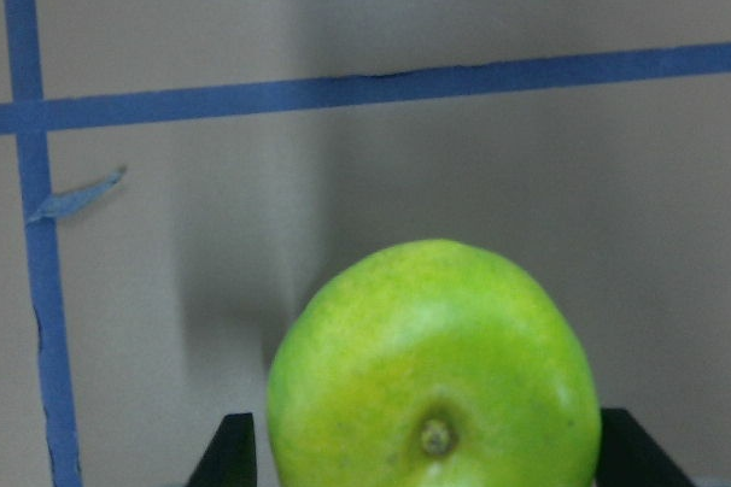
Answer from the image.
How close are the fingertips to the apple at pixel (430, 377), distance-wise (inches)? 1.7
